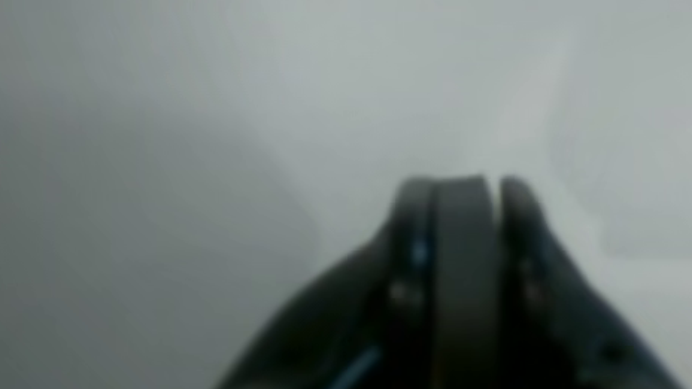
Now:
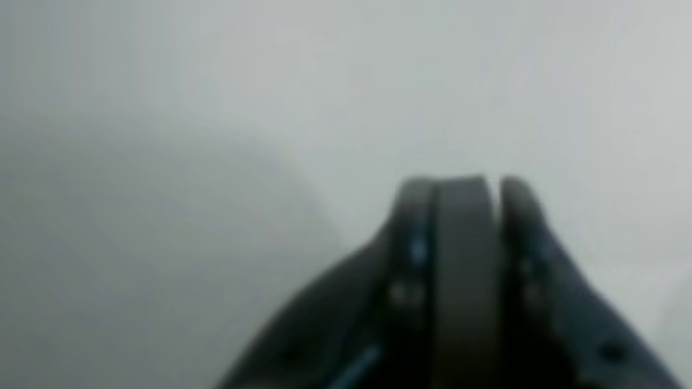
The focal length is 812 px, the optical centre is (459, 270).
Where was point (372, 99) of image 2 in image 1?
[545, 16]
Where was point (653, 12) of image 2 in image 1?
out of view
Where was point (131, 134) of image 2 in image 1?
[311, 36]
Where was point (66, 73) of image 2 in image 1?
out of view
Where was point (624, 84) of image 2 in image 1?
out of view
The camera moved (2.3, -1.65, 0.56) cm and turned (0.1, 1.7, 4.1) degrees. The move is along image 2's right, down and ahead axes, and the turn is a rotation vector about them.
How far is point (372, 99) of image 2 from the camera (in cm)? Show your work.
Same point in image 1: (545, 16)
Lens distortion: small
Corrected for the turn = (545, 16) rotated by (-0.1, -1.7, -4.1) degrees = (502, 14)
Disparity in x = 502 − 372 = 130 px
Pixels from centre = 502 − 459 = 43 px
Depth = (focal length × move right − pixels from centre × move ahead) / disparity = (812 × 2.3 − 43 × 0.56) / 130 = (1867.6 − 24.08) / 130 = 1843.52 / 130 = 14.2 cm
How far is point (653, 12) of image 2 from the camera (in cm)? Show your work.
Same point in image 1: out of view, so can't triangulate
Depth ≈ 13.9 cm
